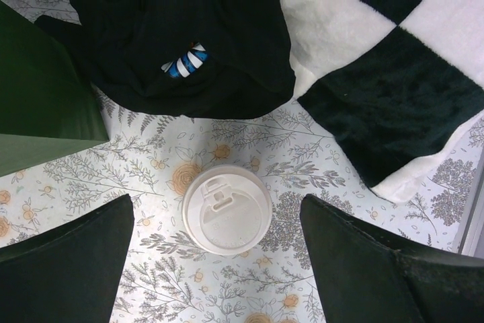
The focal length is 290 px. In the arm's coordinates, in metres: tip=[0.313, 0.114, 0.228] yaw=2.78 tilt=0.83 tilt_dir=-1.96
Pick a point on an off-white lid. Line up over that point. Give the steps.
Off-white lid: pixel (228, 204)
Spot straight below the gripper: (214, 178)
Gap right in the image ≈ 0.013 m
Gap up in the image ≈ -0.025 m
Image right, in the arm's axes = (cos(yaw), sin(yaw)) = (cos(2.78), sin(2.78)) = (-0.935, 0.354)
Image up, in the arm's axes = (-sin(yaw), cos(yaw)) = (-0.354, -0.935)
Move = gap right × image right + gap up × image up = 0.013 × (-0.935, 0.354) + (-0.025) × (-0.354, -0.935) = (-0.003, 0.028) m
New position = tip + move = (0.313, 0.114) + (-0.003, 0.028) = (0.310, 0.142) m
Length of the move = √((-0.003)² + 0.028²) = 0.028 m
Already lined up (within 0.02 m)? 0.028 ≥ 0.02, so no
